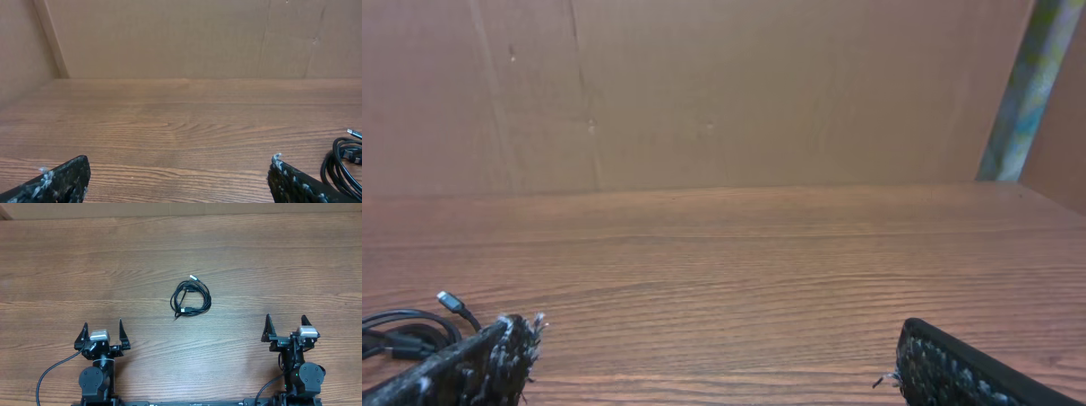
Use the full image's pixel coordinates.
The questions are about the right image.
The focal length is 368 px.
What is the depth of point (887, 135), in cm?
61.4
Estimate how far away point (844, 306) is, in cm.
36.9
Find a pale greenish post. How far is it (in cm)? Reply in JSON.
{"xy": [1035, 79], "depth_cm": 58.2}
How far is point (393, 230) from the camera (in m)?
0.523
